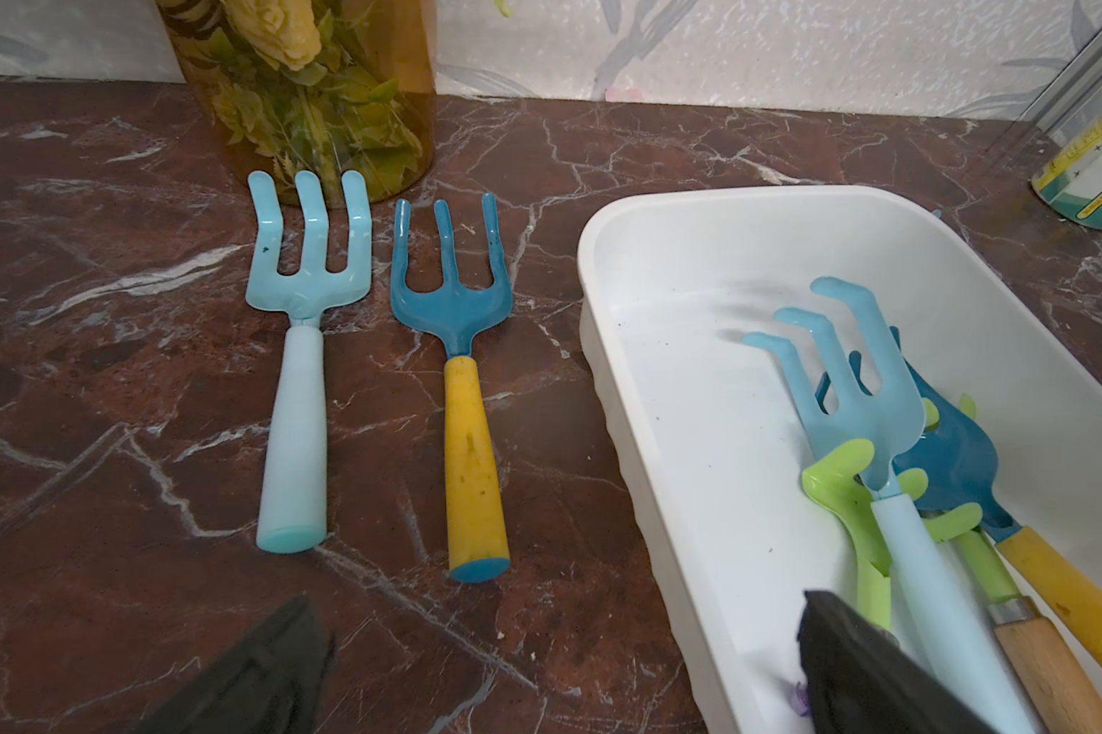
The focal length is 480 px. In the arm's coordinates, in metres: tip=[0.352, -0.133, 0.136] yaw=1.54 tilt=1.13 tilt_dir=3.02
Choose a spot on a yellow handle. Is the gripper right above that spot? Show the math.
Yellow handle: at (478, 549)
Where the gripper would land: (506, 679)
Error right in the image ≈ -0.016 m
Error up in the image ≈ 0.040 m
Image right, in the arm's axes = (cos(yaw), sin(yaw)) = (cos(1.54), sin(1.54)) = (0.031, 1.000)
Image up, in the arm's axes = (-sin(yaw), cos(yaw)) = (-1.000, 0.031)
Move = error right * image right + error up * image up = -0.016 * (0.031, 1.000) + 0.040 * (-1.000, 0.031) = (-0.040, -0.015) m
New position = tip + move = (0.352, -0.133) + (-0.040, -0.015) = (0.312, -0.148) m
Length of the move = sqrt((-0.040)^2 + (-0.015)^2) = 0.043 m
Lined up (within 0.02 m)? 0.043 >= 0.02, so no
